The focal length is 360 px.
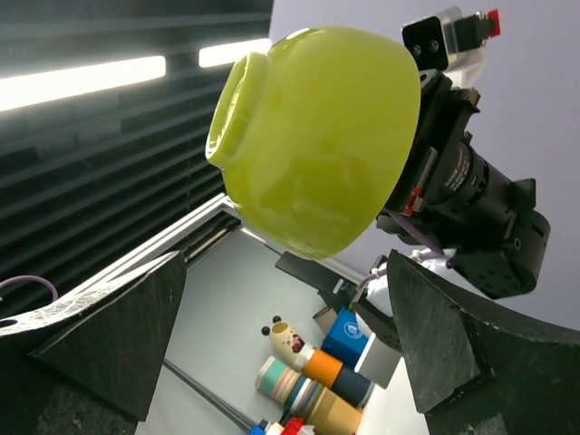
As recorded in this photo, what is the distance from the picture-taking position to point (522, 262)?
0.988 ft

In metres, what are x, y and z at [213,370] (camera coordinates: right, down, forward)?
(-0.678, 1.245, 2.859)

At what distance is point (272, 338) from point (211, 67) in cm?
226.7

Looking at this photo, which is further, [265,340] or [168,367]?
[265,340]

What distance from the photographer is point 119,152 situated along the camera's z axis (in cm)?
249.4

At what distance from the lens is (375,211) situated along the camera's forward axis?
0.447ft

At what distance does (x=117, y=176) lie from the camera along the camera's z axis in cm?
259.7

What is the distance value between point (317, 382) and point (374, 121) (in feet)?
9.296

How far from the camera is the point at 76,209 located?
7.699 feet

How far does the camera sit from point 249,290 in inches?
136.42

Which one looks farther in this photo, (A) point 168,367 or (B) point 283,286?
(B) point 283,286

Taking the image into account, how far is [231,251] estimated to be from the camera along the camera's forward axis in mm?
3807

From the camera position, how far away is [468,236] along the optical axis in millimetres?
328

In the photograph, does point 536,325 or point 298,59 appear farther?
point 298,59

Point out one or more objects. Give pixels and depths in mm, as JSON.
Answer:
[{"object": "blue box", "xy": [349, 335], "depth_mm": 2971}]

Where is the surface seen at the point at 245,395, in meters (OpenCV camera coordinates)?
(-0.405, 1.391, 2.741)

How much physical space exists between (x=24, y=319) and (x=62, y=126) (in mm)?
2386

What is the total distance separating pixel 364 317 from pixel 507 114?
419 millimetres
